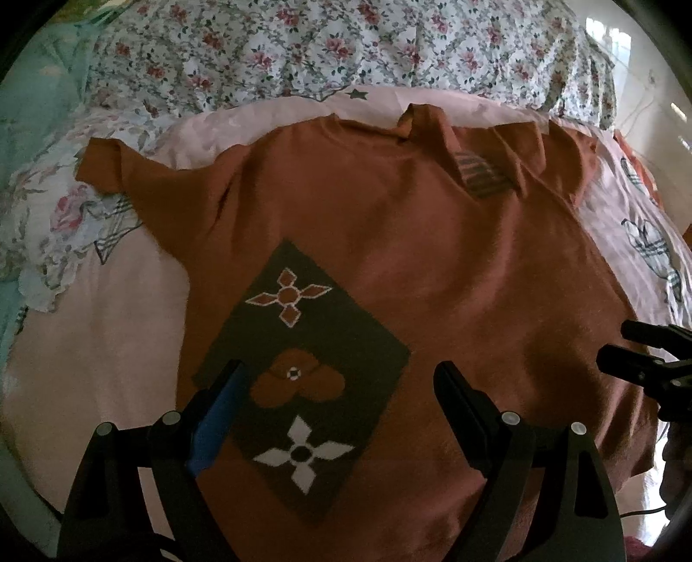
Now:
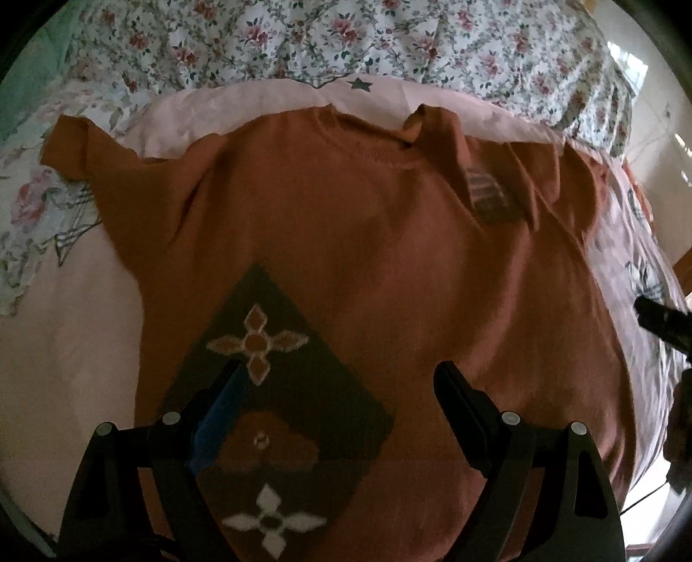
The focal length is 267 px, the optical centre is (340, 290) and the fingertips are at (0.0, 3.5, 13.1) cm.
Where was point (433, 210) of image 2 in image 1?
[430, 190]
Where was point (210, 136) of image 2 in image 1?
[234, 147]
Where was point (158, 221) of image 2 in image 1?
[197, 216]
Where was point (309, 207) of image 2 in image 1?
[324, 195]
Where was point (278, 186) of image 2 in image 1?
[297, 182]
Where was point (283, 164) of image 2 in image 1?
[299, 165]
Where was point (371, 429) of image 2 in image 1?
[390, 361]
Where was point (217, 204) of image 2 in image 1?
[247, 200]
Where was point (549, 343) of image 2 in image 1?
[549, 286]
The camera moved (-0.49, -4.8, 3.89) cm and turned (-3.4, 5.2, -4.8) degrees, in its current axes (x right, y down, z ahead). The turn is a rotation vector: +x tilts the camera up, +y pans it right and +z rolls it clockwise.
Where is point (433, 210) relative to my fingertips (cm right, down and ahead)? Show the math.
In image 1: (430, 190)
Lens distortion: too large to triangulate
Depth by eye ~ 25.3 cm
Right of the camera ~ 9.6 cm
Down from the camera ~ -8.2 cm
From the fingertips = (right, down, depth) - fingertips = (9.6, -8.2, 25.3) - (0.0, 3.5, 13.1) = (9.6, -11.7, 12.2) cm
Between the fingers? no
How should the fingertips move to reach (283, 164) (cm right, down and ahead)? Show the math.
In image 1: (299, 165)
Lens distortion: too large to triangulate
Depth by eye ~ 25.0 cm
Right of the camera ~ -5.8 cm
Down from the camera ~ -13.0 cm
From the fingertips = (right, down, depth) - fingertips = (-5.8, -13.0, 25.0) - (0.0, 3.5, 13.1) = (-5.8, -16.5, 11.9) cm
Between the fingers? no
